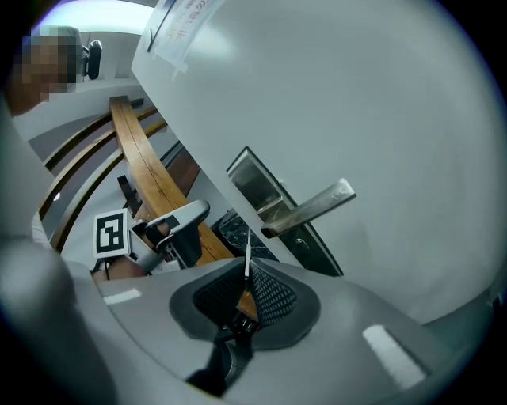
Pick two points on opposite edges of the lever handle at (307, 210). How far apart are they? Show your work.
Real size ~ 2.2 cm
Endpoints: (303, 202), (312, 220)
Apparent size = sqrt((312 - 303)**2 + (220 - 202)**2) = 20 px
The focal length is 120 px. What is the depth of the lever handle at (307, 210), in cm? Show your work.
Depth = focal length * real size / apparent size = 120 * 2.2 / 20 = 13.2 cm
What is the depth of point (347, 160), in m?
0.130
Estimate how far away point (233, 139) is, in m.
0.199
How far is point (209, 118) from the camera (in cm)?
20.1
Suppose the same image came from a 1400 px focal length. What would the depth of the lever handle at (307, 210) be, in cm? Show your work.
Depth = focal length * real size / apparent size = 1400 * 2.2 / 20 = 154.0 cm
